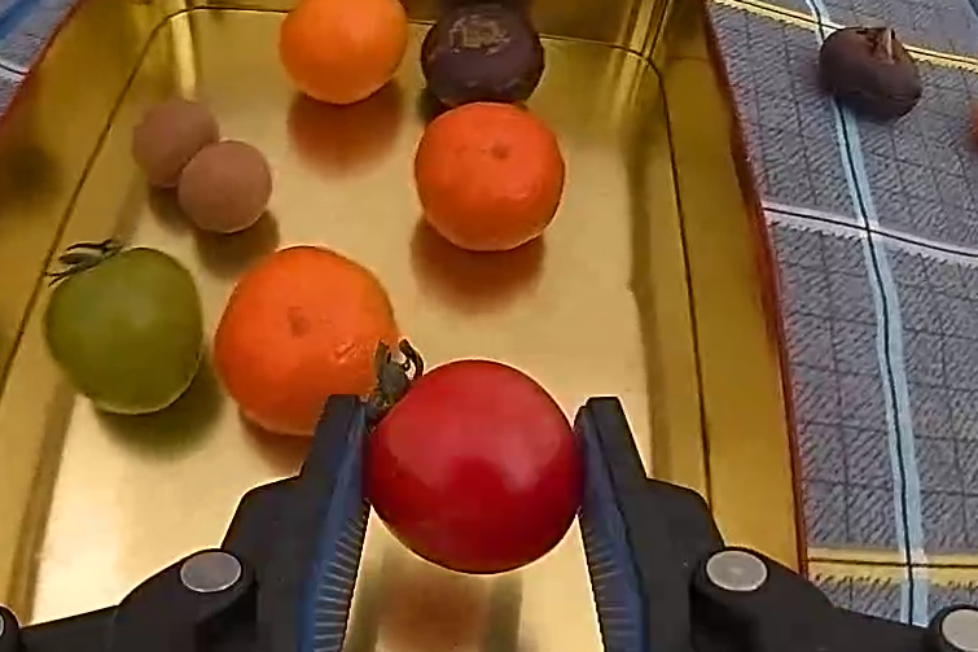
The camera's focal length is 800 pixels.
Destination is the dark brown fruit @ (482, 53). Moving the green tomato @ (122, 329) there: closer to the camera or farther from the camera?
farther

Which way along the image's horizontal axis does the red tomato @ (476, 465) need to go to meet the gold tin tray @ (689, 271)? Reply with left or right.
right

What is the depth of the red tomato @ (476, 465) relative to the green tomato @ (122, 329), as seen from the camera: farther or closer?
closer

